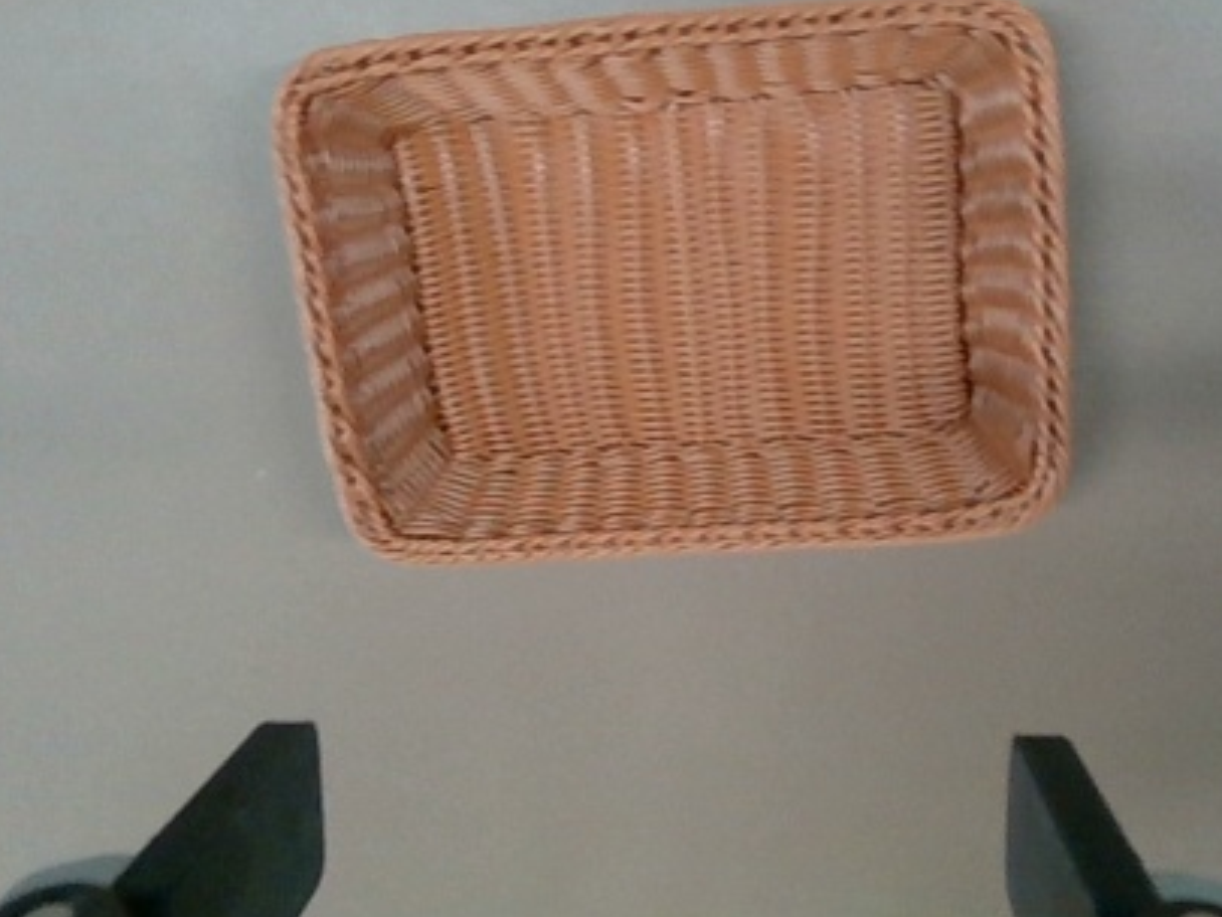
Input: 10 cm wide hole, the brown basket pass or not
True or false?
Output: false
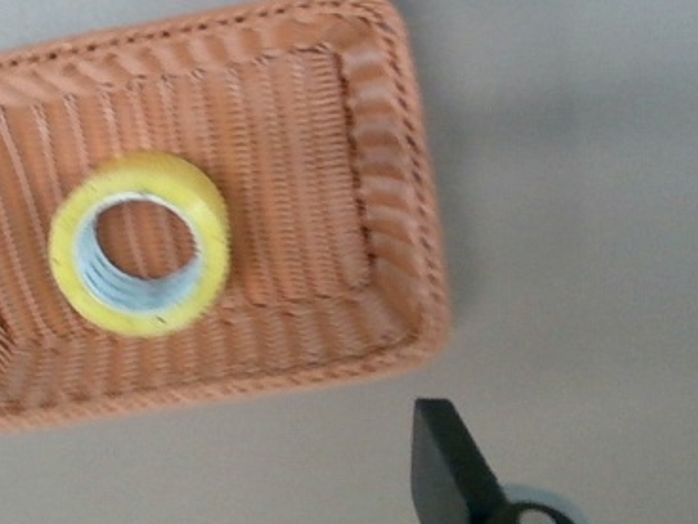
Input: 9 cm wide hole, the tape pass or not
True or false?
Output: false
